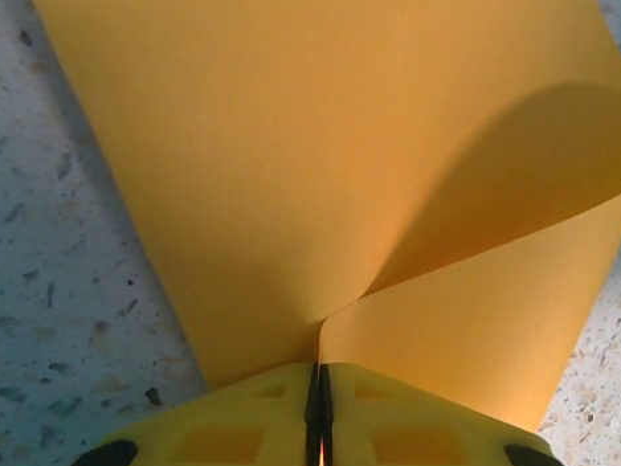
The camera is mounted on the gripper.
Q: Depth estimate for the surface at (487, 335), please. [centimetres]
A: approximately 10.8 centimetres
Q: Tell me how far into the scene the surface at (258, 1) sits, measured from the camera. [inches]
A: approximately 3.0 inches
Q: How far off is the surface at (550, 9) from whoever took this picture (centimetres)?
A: approximately 9.7 centimetres
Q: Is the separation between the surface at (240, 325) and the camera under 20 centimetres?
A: yes
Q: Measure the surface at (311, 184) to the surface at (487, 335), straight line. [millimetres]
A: approximately 51 millimetres
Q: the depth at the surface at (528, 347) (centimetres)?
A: approximately 11.4 centimetres
